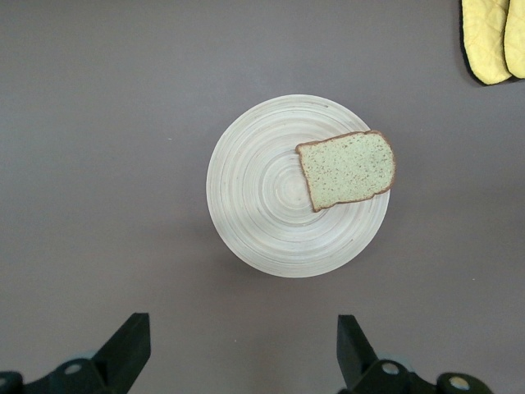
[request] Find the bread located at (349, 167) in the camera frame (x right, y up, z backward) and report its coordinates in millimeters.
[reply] (132, 51, -499)
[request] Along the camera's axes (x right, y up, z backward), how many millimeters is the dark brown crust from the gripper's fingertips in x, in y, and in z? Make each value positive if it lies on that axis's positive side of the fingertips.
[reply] (170, 166, -312)
